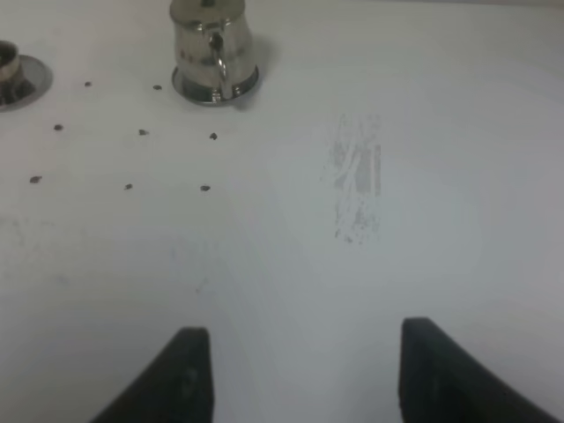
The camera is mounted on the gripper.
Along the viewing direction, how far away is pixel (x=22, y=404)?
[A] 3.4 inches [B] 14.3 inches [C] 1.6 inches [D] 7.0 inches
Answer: B
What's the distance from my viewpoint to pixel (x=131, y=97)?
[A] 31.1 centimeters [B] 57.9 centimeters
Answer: B
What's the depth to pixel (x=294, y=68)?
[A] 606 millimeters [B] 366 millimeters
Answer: A
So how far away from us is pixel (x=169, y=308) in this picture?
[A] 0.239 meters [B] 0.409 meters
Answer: B
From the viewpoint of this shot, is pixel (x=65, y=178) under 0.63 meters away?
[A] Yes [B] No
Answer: A
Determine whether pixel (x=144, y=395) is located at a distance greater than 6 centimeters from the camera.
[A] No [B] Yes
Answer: B
